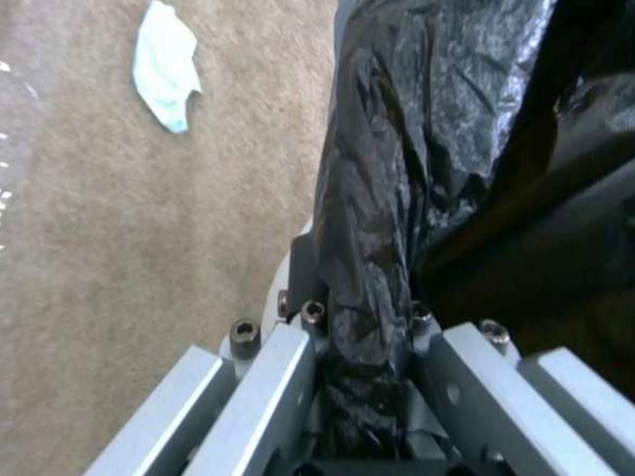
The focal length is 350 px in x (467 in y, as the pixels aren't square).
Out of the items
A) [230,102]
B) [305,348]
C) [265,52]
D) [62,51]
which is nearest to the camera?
[305,348]

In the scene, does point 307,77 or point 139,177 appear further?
point 307,77

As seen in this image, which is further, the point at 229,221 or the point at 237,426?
the point at 229,221

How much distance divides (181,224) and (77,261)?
10.1 cm

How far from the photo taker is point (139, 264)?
351 mm

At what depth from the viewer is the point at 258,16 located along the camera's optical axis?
54.2cm

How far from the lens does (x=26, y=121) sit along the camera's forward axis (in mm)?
334

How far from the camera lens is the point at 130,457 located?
70 millimetres

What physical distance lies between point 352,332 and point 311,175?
0.410 meters

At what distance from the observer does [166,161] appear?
15.61 inches

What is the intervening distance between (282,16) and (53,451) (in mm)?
522

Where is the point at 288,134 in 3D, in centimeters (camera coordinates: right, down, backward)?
(-4.1, -11.2, -50.3)

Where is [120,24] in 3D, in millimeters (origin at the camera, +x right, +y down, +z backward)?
(-240, -195, -416)

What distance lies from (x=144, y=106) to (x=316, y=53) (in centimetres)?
29.8

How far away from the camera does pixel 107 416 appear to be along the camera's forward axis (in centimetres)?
30.2

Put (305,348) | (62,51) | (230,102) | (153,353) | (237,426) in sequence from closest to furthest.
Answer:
(237,426)
(305,348)
(153,353)
(62,51)
(230,102)

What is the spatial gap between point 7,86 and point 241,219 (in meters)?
0.251

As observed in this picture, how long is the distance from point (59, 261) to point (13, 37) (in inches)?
7.51

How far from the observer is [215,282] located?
0.386m

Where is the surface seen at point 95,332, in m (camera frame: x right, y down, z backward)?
(-0.203, 0.065, -0.315)

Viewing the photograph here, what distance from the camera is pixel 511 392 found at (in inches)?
3.15

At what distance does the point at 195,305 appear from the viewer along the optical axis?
36.8cm

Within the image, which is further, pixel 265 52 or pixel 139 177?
pixel 265 52
